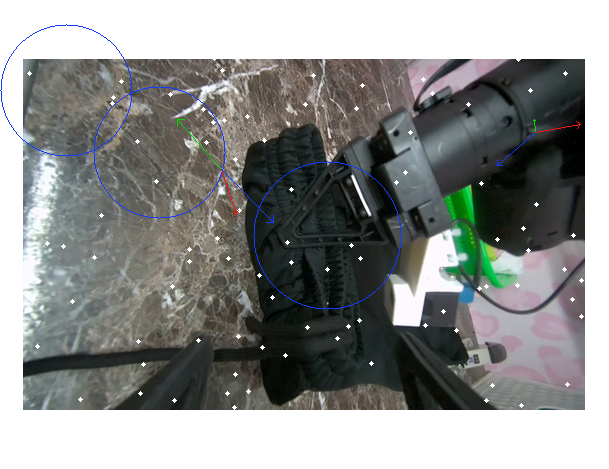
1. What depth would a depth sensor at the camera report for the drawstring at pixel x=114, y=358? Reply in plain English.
Close to 118 mm.
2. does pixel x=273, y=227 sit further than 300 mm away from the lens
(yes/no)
No.
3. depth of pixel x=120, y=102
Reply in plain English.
I'd estimate 150 mm.
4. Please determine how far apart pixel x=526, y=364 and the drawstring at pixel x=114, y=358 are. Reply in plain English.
Looks like 730 mm.
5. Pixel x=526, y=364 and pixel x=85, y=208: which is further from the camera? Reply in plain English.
Pixel x=526, y=364, I'd say.
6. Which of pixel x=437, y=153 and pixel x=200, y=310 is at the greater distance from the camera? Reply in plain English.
Pixel x=200, y=310 is the more distant one.
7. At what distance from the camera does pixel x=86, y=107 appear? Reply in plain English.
137 mm.
